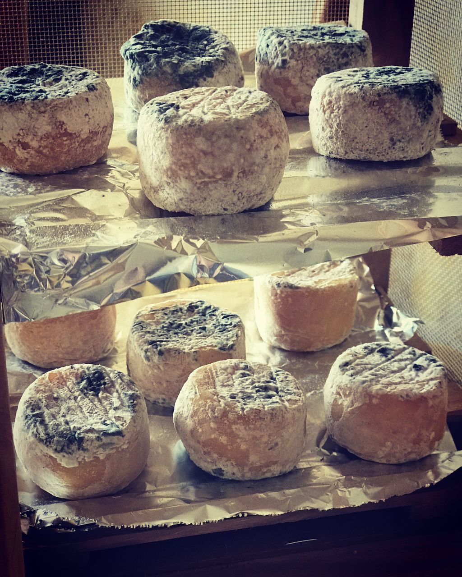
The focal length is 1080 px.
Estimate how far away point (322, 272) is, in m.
0.827
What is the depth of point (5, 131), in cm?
64.6
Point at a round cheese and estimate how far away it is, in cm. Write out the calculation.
Position in the image: (211, 149)
Edge pixels: (140, 157), (288, 141)
Apparent size = sqrt((288 - 140)^2 + (157 - 141)^2) = 149 px
Actual size ≈ 8.6 cm
Distance from the camera = focal length * actual size / apparent size = 1080 * 8.6 / 149 = 62.3 cm
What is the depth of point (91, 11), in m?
0.816
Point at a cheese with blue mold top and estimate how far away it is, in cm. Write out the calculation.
Position in the image: (376, 113)
Edge pixels: (309, 118), (442, 108)
Apparent size = sqrt((442 - 309)^2 + (118 - 108)^2) = 133 px
Actual size ≈ 8.4 cm
Distance from the camera = focal length * actual size / apparent size = 1080 * 8.4 / 133 = 68.2 cm
